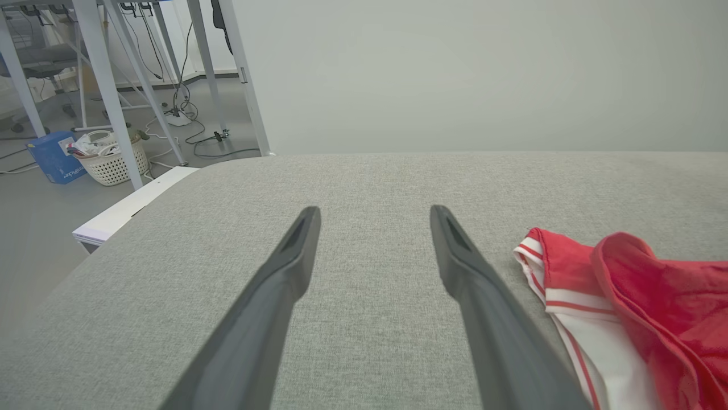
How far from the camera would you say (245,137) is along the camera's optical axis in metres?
1.539

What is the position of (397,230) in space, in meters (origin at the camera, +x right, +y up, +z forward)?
(0.033, -0.036, 0.279)

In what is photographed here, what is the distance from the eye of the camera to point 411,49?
1.836ft

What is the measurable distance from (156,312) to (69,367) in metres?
0.065

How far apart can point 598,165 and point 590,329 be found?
11.22 inches

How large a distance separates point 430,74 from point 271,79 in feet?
1.176

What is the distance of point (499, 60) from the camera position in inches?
21.50

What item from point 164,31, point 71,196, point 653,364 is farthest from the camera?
point 164,31

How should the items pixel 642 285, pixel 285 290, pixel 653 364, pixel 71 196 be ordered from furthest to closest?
pixel 71 196 > pixel 642 285 > pixel 653 364 > pixel 285 290

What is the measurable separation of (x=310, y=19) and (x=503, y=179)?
48.5 cm

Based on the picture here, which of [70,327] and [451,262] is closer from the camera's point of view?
[451,262]

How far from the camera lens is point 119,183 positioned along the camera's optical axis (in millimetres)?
1221

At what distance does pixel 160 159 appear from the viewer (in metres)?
1.354

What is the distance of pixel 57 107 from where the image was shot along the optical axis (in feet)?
6.993

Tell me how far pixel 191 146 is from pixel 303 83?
1197mm

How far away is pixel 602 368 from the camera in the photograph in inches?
6.57

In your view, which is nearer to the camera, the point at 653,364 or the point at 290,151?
the point at 653,364

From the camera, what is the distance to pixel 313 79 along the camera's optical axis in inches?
24.52

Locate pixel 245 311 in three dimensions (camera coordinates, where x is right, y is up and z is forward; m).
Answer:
(-0.027, -0.027, 0.063)

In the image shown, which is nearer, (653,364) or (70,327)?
(653,364)

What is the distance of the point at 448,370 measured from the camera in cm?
17.5

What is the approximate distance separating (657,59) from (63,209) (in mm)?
1963

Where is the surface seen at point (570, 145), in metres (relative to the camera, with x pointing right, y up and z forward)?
(0.469, 0.112, 0.622)
